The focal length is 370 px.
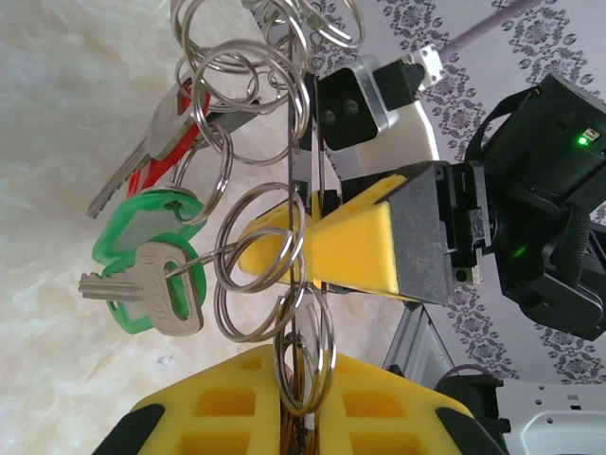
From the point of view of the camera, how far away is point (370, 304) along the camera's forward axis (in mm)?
570

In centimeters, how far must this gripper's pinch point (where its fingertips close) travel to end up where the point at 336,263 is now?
5.3

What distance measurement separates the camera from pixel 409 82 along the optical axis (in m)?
0.186

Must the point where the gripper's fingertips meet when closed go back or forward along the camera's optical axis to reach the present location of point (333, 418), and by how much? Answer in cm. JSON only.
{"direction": "back", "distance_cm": 3.2}

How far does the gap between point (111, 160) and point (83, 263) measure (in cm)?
9.4

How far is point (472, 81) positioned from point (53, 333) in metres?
0.621

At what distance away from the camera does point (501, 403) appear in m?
0.377

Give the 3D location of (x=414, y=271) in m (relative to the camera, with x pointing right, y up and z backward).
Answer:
(0.045, -0.016, -0.143)

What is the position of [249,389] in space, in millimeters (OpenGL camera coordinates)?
(-9, -30, -71)

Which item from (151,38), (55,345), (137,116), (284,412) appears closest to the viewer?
(284,412)

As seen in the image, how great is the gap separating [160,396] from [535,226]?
0.223 m

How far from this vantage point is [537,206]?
209mm

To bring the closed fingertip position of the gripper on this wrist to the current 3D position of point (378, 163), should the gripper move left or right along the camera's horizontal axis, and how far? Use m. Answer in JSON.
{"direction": "right", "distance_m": 0.045}

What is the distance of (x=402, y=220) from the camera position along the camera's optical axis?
141mm

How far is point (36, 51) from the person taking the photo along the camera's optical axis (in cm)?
29.0

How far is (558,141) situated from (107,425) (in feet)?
1.029

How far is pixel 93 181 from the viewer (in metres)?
0.289

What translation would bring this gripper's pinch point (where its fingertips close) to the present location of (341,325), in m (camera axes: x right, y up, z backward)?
(0.058, -0.090, -0.394)

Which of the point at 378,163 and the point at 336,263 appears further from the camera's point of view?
the point at 378,163

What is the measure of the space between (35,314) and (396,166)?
0.234 m

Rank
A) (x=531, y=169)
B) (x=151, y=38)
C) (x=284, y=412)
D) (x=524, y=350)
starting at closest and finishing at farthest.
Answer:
(x=284, y=412) → (x=531, y=169) → (x=151, y=38) → (x=524, y=350)

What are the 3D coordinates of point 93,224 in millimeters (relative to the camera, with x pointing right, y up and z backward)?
(-152, 5, -277)

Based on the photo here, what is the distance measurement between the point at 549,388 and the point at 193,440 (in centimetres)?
43.2

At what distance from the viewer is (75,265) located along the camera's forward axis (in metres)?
0.256

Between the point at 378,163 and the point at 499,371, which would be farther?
the point at 499,371

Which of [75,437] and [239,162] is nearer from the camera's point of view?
[75,437]

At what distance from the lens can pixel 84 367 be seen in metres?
0.238
